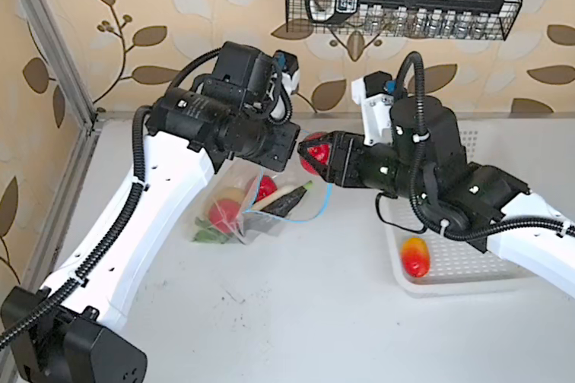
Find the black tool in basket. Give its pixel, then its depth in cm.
(417, 2), 84.4 cm
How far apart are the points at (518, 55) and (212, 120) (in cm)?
81.0
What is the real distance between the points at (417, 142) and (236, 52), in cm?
21.3
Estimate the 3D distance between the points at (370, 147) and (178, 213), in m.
0.259
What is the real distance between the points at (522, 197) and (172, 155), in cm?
34.7
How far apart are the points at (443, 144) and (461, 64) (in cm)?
63.3
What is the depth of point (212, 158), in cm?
54.6
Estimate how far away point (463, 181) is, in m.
0.600
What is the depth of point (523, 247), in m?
0.531
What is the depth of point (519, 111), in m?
1.252
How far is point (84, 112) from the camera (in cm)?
123.0
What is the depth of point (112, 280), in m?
0.460
